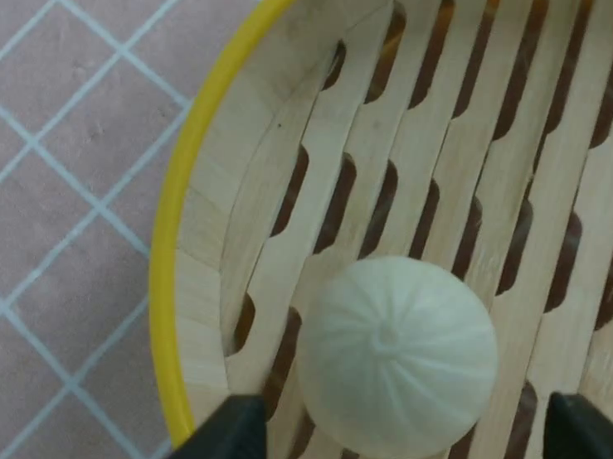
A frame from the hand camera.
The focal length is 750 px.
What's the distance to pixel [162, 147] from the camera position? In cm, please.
The camera is 28 cm from pixel [162, 147].

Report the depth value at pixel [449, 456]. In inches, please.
The depth is 8 in.

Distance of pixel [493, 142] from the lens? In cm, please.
Close to 22 cm.

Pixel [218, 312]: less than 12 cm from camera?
Nope

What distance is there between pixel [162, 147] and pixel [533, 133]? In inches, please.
Approximately 5 in.

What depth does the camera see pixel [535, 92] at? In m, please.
I'd say 0.22 m.

